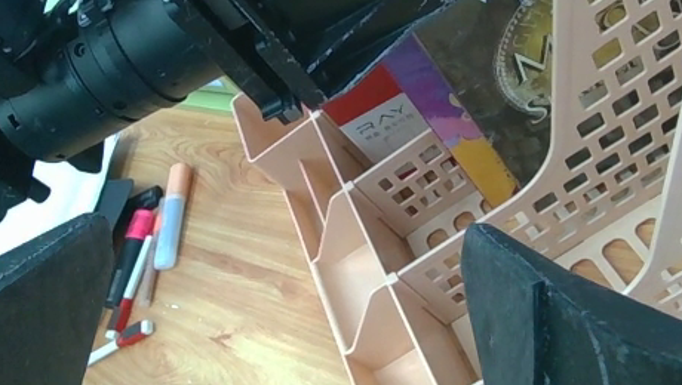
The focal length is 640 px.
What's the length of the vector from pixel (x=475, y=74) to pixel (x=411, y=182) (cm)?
12 cm

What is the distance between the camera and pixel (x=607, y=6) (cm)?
29 cm

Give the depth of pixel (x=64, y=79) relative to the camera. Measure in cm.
26 cm

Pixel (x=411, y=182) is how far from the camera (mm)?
449 mm

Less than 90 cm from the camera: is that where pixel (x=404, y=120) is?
yes

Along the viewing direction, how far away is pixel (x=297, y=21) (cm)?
26 cm

